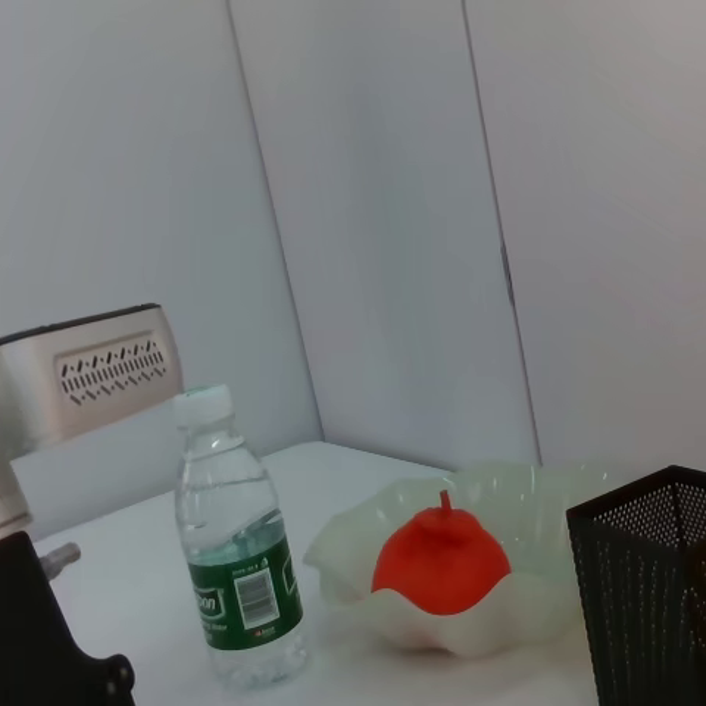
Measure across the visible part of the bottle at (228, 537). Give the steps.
True size ≈ 6.0 cm
Opposite edges: (183, 548), (285, 524)
Apparent size = √((285 - 183)² + (548 - 524)²) = 105 px
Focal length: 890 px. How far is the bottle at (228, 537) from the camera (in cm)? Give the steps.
Distance = focal length × true size / apparent size = 890 × 6.0 / 105 = 50.9 cm
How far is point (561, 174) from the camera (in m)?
0.65
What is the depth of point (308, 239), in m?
1.00
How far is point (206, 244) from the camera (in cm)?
100.9
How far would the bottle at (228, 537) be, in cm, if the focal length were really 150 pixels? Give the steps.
Distance = focal length × true size / apparent size = 150 × 6.0 / 105 = 8.6 cm
